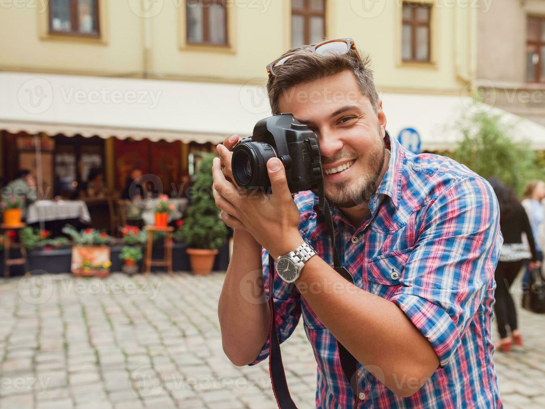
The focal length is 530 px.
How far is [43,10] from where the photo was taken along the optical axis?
464 inches

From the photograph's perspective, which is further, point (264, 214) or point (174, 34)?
point (174, 34)

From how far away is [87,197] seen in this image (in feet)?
41.2

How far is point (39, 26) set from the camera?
38.8ft

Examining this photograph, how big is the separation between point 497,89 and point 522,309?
31.2 feet

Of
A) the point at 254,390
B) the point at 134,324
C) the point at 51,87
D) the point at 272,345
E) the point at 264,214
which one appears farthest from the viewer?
the point at 51,87

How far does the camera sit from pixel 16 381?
419cm

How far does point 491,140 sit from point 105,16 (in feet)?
28.5

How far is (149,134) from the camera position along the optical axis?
9.74 metres

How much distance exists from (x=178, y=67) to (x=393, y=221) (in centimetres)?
1207

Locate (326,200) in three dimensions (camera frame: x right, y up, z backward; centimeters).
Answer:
(14, 1, -134)

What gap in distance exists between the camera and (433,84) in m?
14.3

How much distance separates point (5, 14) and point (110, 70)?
2380mm

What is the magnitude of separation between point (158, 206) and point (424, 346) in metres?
8.12

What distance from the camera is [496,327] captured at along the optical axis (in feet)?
19.5

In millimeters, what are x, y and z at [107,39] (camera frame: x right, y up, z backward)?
(-3754, 3742, -12214)

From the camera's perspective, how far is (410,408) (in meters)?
1.27

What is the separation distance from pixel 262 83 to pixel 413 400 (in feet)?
39.4

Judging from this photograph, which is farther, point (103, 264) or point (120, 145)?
point (120, 145)

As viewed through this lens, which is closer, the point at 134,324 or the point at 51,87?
the point at 134,324

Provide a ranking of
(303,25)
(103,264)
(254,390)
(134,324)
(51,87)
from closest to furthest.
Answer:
(254,390) → (134,324) → (103,264) → (51,87) → (303,25)

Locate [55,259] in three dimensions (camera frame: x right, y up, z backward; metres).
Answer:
(-3.53, -0.90, -8.75)

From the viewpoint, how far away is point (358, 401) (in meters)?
1.32
